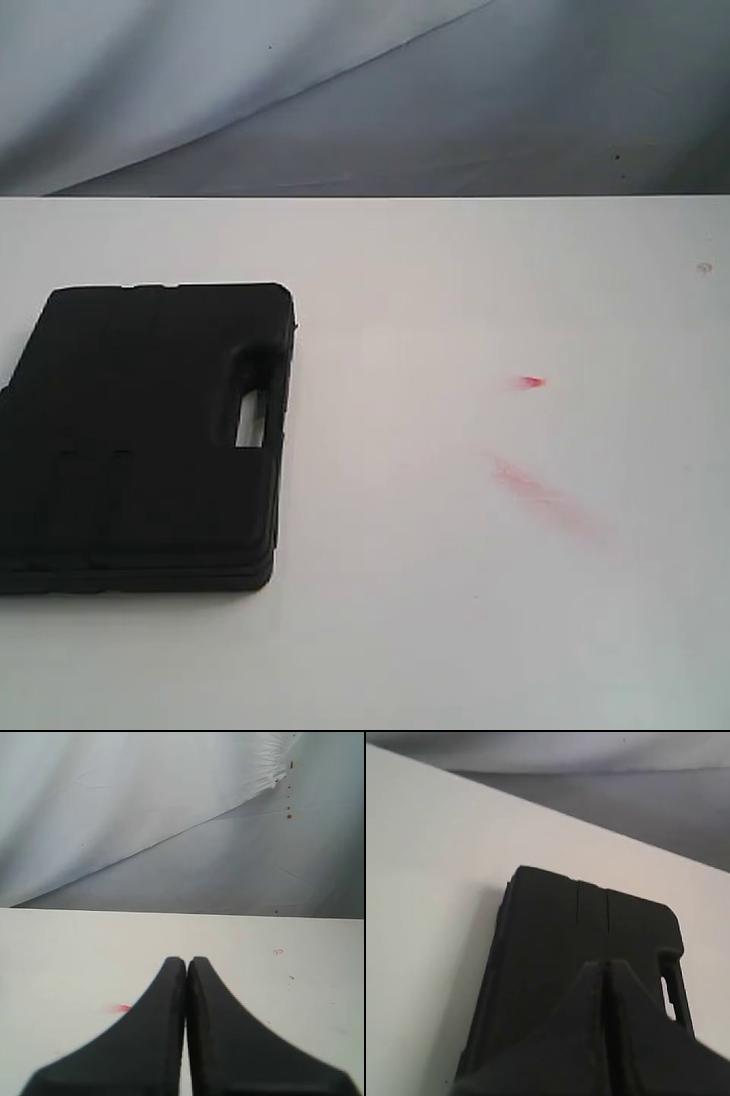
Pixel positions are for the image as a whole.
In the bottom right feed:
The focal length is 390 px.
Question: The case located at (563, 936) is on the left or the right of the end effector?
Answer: left

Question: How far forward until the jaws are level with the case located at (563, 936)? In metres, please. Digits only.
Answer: 0.247

